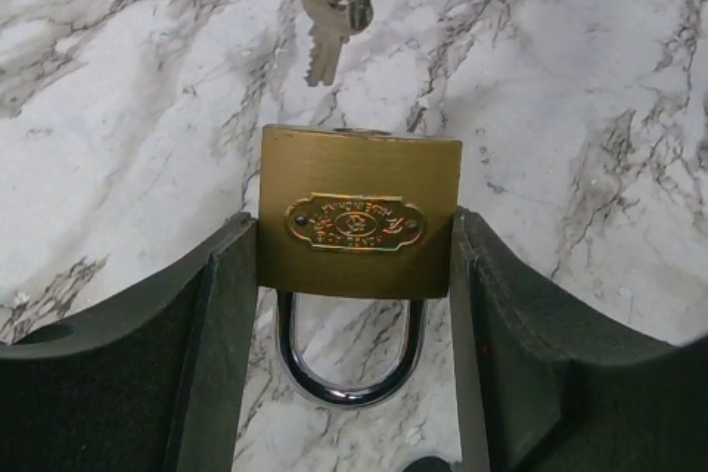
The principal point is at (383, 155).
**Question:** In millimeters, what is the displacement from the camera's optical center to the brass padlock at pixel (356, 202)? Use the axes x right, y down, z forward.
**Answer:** (-6, 11, 133)

